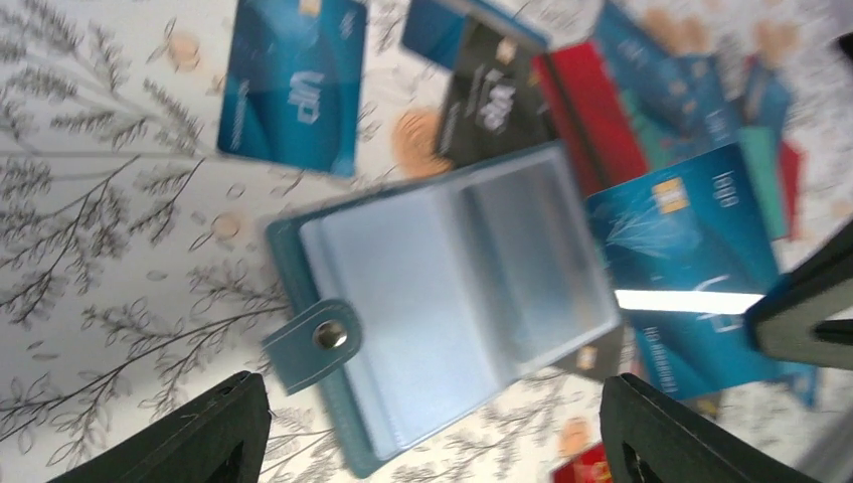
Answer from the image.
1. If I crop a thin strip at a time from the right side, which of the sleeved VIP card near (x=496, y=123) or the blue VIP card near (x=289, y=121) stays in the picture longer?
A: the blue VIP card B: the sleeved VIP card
A
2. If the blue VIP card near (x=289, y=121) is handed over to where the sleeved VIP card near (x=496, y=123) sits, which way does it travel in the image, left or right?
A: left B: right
B
